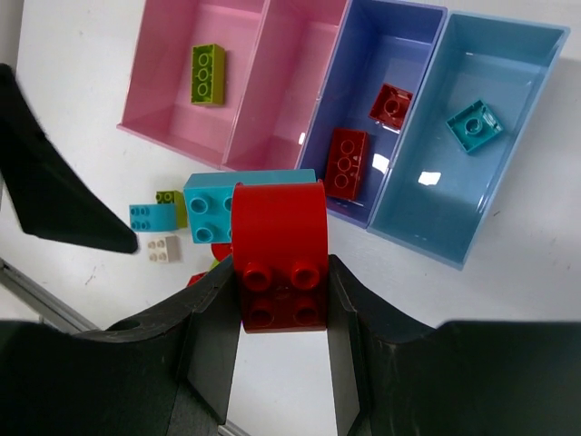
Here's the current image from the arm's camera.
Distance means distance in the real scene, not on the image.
How far is point <381, 304> to point <535, 53>? -> 0.269 m
Where along the depth axis is point <453, 151>, counting from the camera? -> 0.310 m
dist point <272, 229> to point <453, 151>? -> 0.249 m
